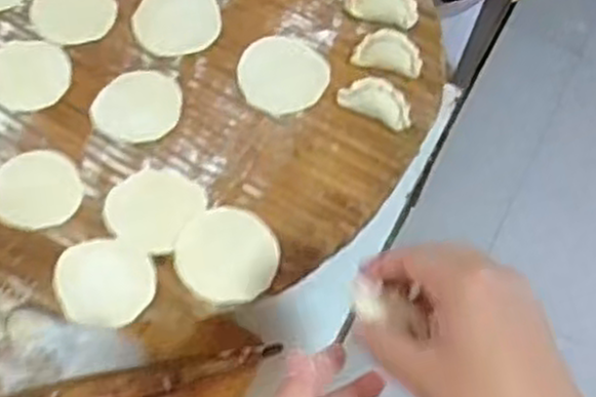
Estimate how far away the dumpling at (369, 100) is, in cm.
60.1
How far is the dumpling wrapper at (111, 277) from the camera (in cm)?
54.1
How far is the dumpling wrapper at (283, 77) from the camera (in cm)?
62.2
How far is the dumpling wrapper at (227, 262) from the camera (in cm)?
55.2
